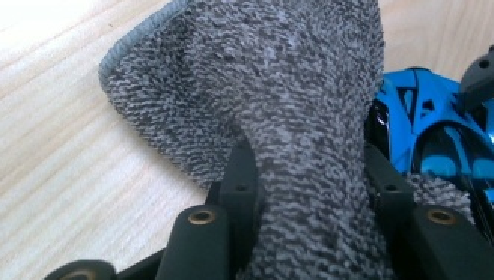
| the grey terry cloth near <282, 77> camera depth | 81 millimetres |
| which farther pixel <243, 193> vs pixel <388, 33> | pixel <388, 33> |
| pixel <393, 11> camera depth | 172 millimetres |
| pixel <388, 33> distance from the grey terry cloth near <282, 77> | 111 millimetres |
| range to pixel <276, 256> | 62 millimetres |
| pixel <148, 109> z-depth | 100 millimetres |
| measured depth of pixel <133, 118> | 102 millimetres |
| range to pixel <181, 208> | 112 millimetres |
